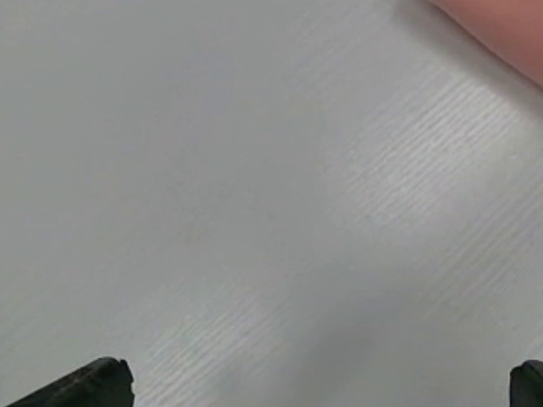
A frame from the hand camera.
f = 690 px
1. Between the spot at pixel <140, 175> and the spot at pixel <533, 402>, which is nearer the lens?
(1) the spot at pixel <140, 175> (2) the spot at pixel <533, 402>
2
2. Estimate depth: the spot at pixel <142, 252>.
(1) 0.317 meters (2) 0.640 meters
1
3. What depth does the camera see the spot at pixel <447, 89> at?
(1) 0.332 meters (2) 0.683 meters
1
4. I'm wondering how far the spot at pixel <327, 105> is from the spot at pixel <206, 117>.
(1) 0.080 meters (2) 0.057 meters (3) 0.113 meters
2
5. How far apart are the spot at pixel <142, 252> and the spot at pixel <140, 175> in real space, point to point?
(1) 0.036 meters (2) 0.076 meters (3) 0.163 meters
1
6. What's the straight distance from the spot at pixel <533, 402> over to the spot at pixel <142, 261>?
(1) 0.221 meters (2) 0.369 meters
1
